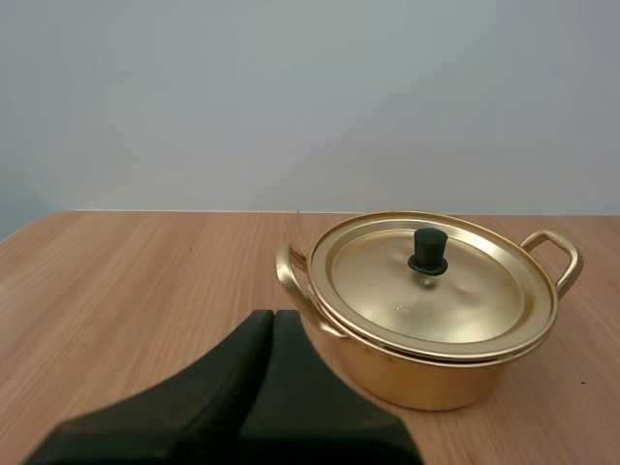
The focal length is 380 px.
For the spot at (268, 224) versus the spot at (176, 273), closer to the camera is the spot at (176, 273).
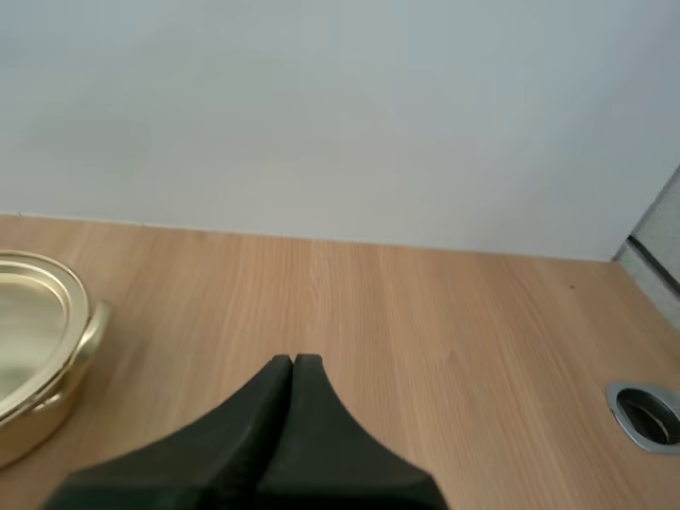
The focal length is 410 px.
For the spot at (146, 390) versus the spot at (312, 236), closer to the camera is the spot at (146, 390).
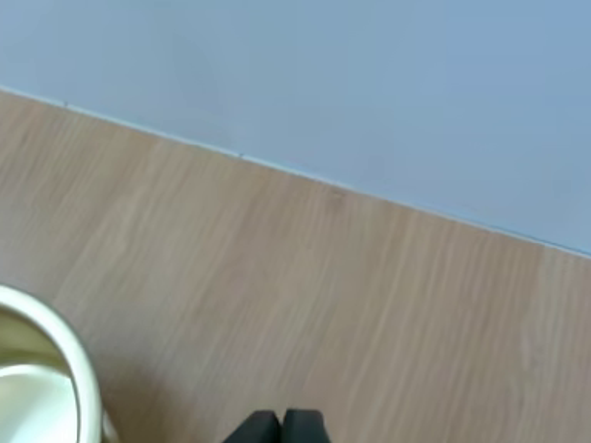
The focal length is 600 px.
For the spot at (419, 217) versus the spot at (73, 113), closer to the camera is the spot at (419, 217).
